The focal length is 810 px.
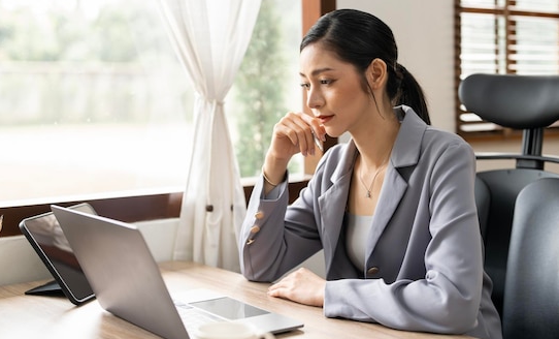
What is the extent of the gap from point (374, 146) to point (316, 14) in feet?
3.02

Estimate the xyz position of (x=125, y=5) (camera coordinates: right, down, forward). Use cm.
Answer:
(-47, -50, 248)

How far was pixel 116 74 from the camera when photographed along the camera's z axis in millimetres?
2502

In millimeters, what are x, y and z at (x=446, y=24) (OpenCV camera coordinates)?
(654, -569, 3205)

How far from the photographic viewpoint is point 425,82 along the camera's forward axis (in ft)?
10.3

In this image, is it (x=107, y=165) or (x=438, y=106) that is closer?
(x=107, y=165)

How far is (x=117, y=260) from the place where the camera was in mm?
1553

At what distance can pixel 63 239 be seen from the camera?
1.98m

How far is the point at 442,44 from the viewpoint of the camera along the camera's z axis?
3.19 meters

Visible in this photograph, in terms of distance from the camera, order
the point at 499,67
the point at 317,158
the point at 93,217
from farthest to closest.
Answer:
the point at 499,67
the point at 317,158
the point at 93,217

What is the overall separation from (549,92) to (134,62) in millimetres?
1225

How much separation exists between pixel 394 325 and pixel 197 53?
1.13 m

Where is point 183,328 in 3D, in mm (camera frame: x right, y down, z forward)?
(-174, 286, 1470)

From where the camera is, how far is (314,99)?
194 centimetres

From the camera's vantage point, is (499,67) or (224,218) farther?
(499,67)

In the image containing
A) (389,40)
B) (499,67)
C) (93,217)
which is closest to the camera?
(93,217)

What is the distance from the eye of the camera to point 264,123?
9.37 ft

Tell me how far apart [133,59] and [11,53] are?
374 millimetres

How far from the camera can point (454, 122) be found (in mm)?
3263

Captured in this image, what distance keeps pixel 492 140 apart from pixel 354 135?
155 centimetres

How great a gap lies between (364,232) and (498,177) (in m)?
0.46

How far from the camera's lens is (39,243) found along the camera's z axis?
76.7 inches

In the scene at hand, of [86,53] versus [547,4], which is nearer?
[86,53]
